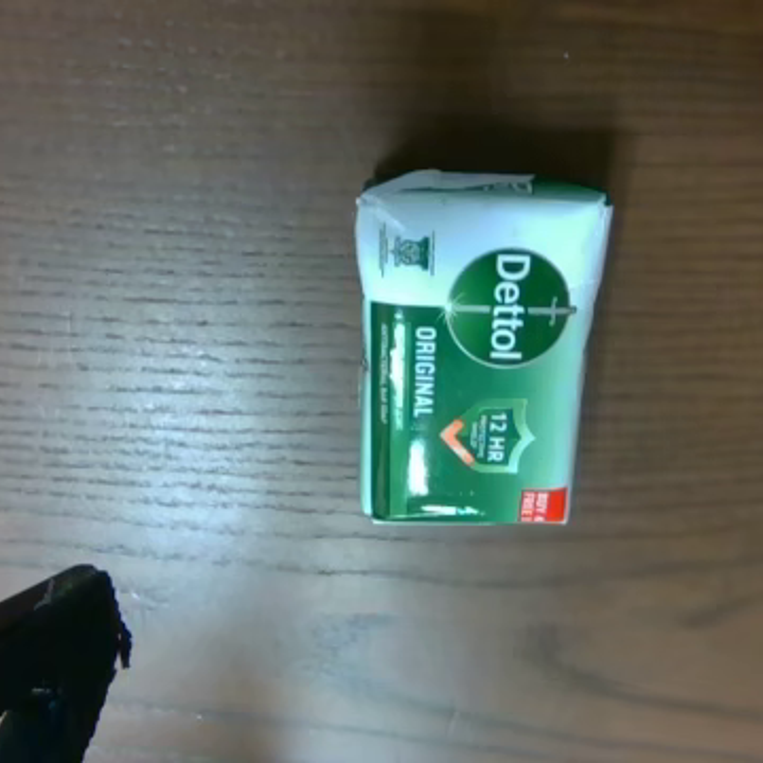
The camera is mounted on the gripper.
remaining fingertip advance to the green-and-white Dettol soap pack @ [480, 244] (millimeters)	75
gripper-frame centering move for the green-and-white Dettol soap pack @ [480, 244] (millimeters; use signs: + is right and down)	+9, -36
